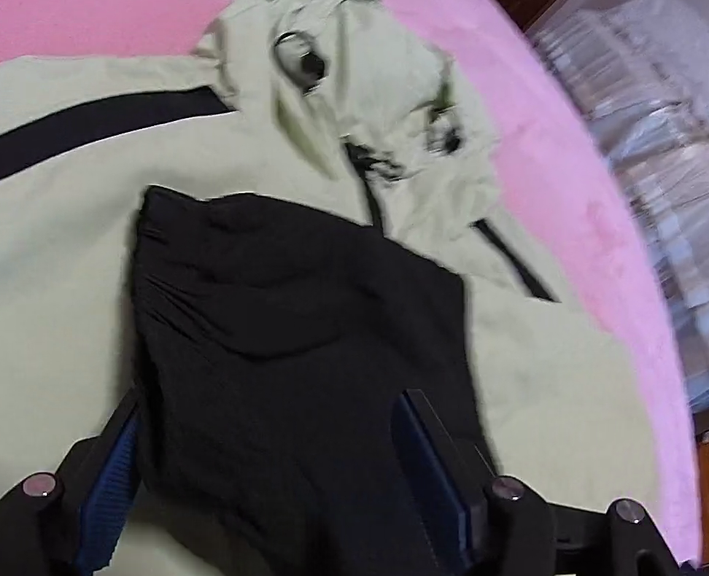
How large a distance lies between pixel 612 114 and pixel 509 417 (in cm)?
141.8

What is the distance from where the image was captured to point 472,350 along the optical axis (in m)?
0.247

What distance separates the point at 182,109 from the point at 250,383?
13.3 centimetres

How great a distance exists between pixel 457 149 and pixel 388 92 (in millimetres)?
63

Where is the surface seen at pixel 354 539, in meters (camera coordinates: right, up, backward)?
(0.004, -0.089, -0.142)

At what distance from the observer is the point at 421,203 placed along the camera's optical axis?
274 mm

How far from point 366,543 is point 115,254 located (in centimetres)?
13.7

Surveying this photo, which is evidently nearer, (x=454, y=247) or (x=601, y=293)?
(x=454, y=247)

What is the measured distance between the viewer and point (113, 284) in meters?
0.135

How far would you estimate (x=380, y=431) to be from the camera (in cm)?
17.0

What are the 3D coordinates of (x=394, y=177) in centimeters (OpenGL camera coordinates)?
(2.6, 6.7, -27.1)

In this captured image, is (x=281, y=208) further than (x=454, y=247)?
No

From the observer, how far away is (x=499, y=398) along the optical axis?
0.248m

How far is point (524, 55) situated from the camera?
88.3cm

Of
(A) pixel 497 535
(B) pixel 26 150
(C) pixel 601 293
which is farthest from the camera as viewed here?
(C) pixel 601 293

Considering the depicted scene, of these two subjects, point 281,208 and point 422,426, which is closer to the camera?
point 422,426

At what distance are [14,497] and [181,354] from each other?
0.272ft

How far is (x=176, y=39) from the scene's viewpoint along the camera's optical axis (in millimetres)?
237

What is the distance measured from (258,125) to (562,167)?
499 mm

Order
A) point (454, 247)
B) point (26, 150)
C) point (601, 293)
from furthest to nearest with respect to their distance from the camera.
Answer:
point (601, 293)
point (454, 247)
point (26, 150)

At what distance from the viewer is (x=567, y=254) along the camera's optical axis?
42.0 centimetres

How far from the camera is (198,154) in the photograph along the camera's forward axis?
0.599 feet

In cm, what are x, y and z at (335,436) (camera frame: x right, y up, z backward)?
(-0.6, -5.4, -15.8)
